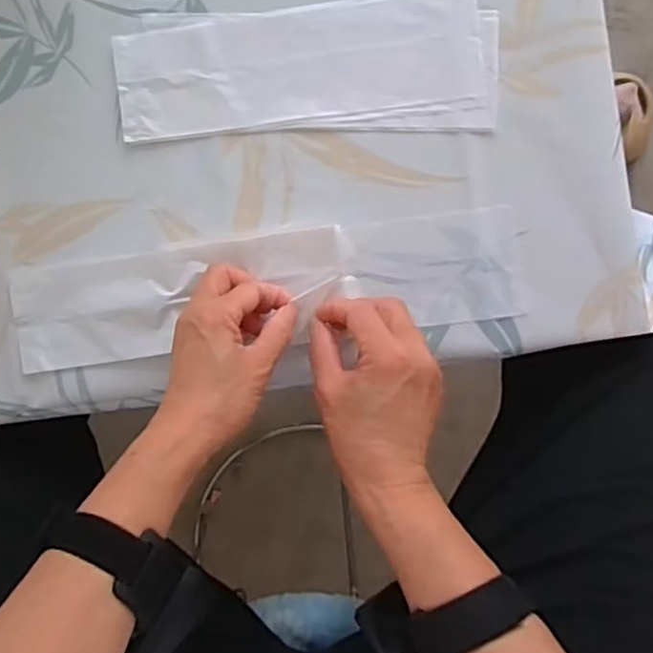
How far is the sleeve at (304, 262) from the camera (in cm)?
46.2
